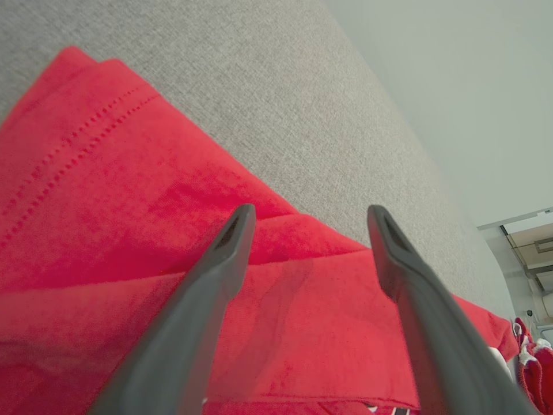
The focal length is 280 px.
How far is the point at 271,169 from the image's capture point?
0.500 feet

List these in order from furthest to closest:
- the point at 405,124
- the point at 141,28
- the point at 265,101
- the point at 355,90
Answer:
the point at 405,124
the point at 355,90
the point at 265,101
the point at 141,28

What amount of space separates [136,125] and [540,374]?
1.753ft

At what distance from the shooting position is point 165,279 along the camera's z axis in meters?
0.095

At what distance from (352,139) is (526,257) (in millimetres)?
3984

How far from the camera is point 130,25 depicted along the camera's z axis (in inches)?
4.83

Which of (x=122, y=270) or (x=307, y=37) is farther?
(x=307, y=37)

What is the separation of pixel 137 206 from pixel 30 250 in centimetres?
2.8

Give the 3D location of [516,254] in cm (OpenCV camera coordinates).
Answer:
(276.3, 54.9, 298.5)

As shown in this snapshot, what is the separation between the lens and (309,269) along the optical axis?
12.9 cm

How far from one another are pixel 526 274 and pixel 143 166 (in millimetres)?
4267

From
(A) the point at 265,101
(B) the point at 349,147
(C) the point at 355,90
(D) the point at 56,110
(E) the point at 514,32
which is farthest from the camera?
(E) the point at 514,32

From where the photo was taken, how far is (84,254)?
84 mm

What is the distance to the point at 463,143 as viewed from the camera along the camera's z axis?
674 mm

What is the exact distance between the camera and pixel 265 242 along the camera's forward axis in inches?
4.89

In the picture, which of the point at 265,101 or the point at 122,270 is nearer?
the point at 122,270

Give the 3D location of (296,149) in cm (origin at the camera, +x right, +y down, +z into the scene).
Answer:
(1.2, -3.5, 16.8)

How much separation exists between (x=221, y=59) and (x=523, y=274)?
161.42 inches

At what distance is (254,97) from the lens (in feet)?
0.518

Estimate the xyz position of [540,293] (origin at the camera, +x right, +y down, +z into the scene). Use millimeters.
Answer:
(3151, 1040, 3042)

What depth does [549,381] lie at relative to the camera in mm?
338

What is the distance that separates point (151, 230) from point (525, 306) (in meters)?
3.736

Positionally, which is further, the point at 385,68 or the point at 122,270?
the point at 385,68
